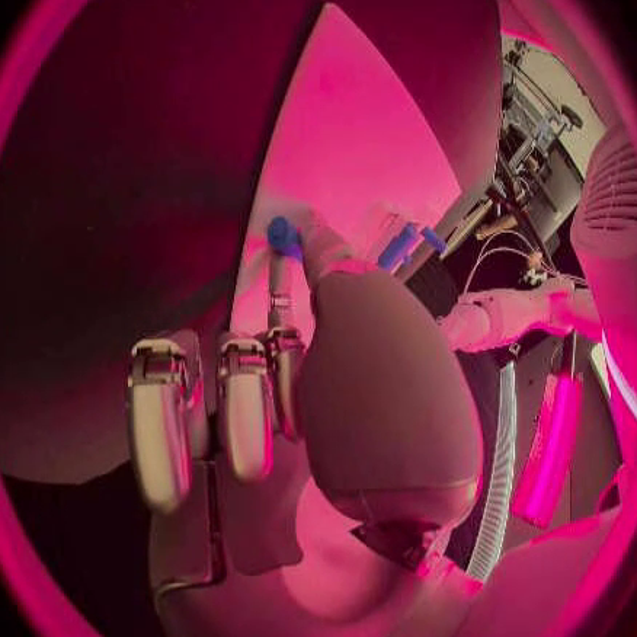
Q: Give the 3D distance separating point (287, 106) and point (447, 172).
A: 0.232m
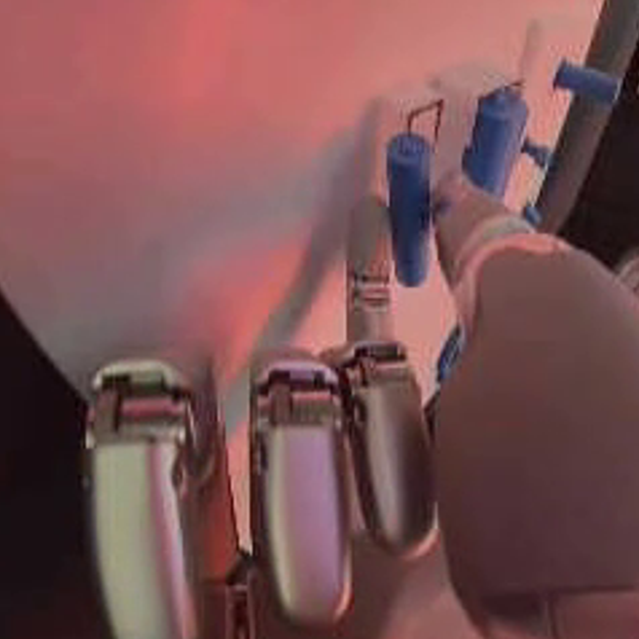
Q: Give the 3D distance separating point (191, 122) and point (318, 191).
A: 0.048m
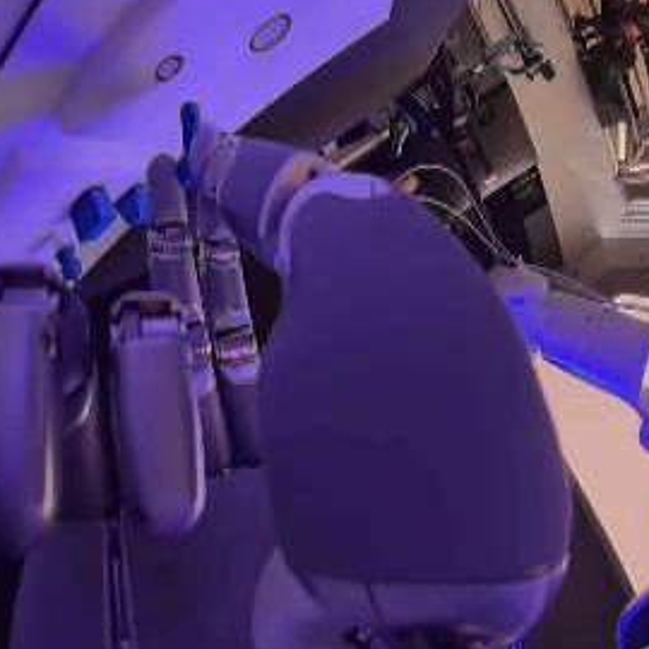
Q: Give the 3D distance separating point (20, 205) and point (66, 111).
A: 0.053m
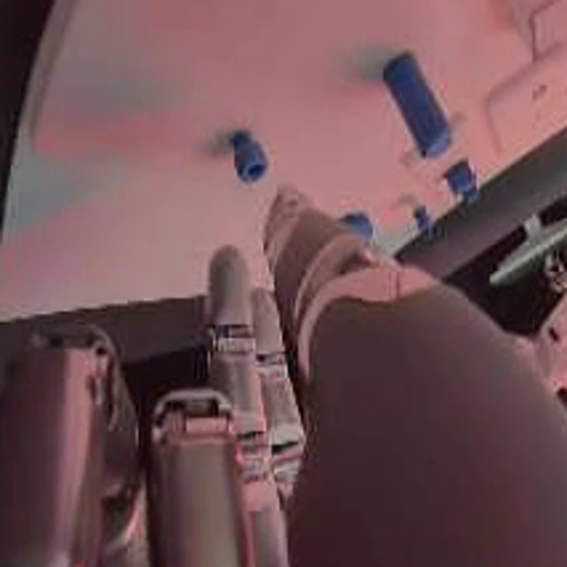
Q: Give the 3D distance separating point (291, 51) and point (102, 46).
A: 0.069m
